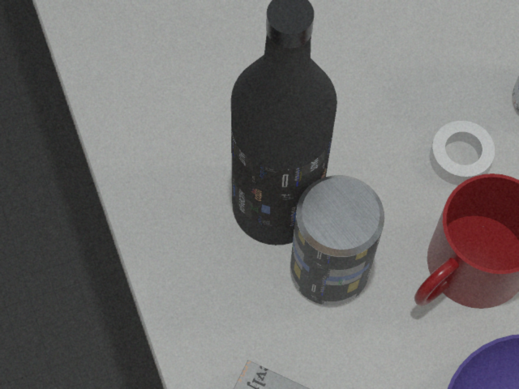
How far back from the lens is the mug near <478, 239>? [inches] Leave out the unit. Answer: 39.8
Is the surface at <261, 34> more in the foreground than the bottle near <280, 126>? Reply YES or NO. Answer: NO
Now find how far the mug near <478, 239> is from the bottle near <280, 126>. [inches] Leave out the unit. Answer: 10.4
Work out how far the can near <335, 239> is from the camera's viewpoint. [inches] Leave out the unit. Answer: 34.7
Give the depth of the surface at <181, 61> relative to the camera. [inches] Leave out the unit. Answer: 42.5
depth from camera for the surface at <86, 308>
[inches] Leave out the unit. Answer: 70.3
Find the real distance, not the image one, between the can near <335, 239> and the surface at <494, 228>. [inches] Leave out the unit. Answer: 7.7
